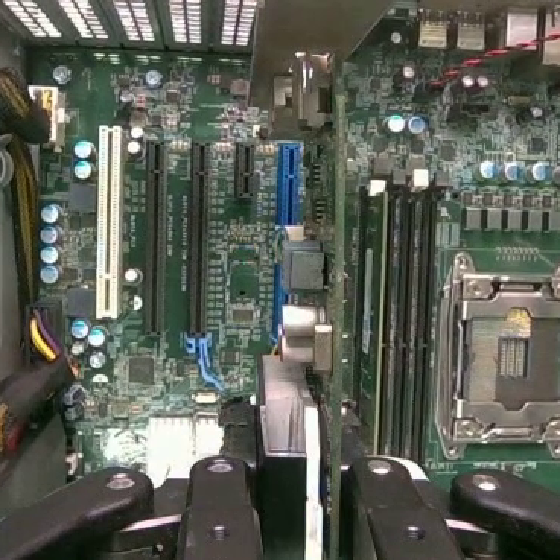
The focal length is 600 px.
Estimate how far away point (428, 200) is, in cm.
28.4
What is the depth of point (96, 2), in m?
0.218
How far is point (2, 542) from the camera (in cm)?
8.6
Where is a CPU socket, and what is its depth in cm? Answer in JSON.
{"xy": [513, 330], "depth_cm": 29.4}
